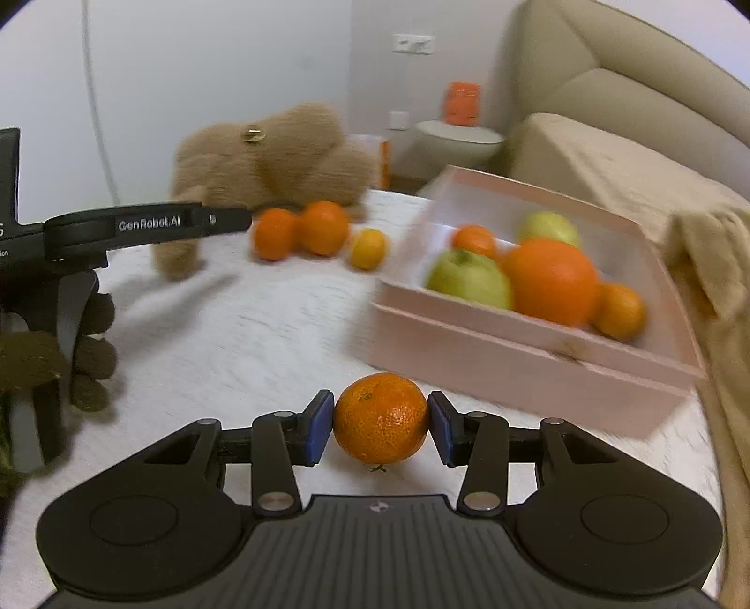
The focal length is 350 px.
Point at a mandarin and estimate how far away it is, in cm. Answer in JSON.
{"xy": [380, 419], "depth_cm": 11.4}
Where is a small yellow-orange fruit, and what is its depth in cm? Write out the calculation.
Position in the image: (369, 248)
Opposite edges: (361, 270), (375, 229)
Size in the image = √((375 - 361)² + (270 - 229)²) = 43 px
Physical size ≈ 3.6 cm
Depth = focal length × physical size / size in the image = 350 × 3.6 / 43 = 29.3 cm
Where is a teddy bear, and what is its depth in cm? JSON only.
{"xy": [263, 155], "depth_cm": 28.9}
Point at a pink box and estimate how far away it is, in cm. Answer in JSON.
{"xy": [516, 370], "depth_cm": 17.3}
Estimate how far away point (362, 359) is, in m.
0.218
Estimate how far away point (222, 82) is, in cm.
62.5
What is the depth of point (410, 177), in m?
1.591
